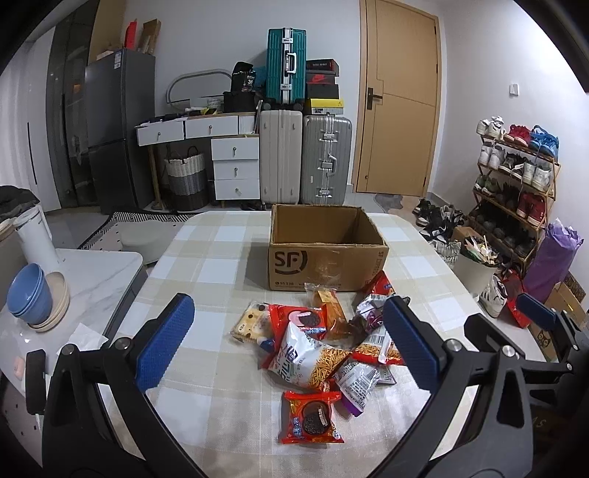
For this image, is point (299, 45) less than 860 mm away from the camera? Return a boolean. false
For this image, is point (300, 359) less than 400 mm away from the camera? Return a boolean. true
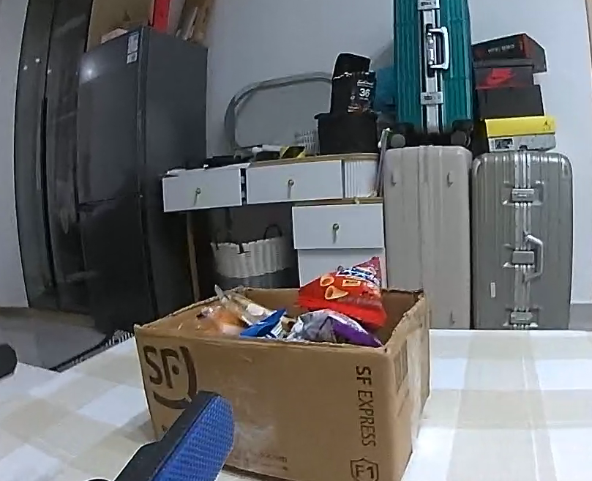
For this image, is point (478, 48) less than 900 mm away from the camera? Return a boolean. false
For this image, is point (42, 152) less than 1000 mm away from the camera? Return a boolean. false
